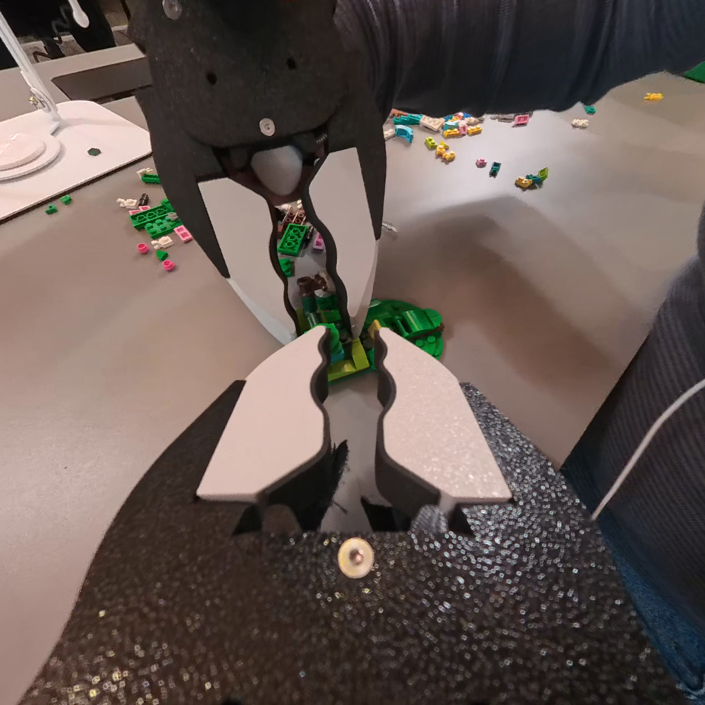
What depth does the camera see the spot at pixel (190,506) at? Answer in centimetres. Return JSON.
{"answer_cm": 6.1}

Determine the distance from the build @ (385,335) to the white board @ (76,145). Answer in centimetres. Return JSON.
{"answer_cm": 39.8}

What is the depth value of the grey table @ (114,362)? Answer in centimetres. Return JSON.
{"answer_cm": 18.2}

How far would I have to move to get from the grey table @ (114,362) to the dark sleeve @ (496,49) in a straight line? Answer in centimetres. Return JSON.
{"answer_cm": 30.4}

Estimate the camera's range to the build @ (385,335). Answer in centimetres. Return JSON.
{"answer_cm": 11.9}

Of the white board @ (76,145) and the dark sleeve @ (496,49), which has the smaller depth? Return JSON.
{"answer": "dark sleeve"}

How far off is the spot at pixel (190,506) from the spot at pixel (131,5)? Answer in centimetres. Return JSON.
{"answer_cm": 419.8}

what depth is the spot at pixel (7,549) at
Answer in centimetres. Return JSON.
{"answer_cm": 13.4}

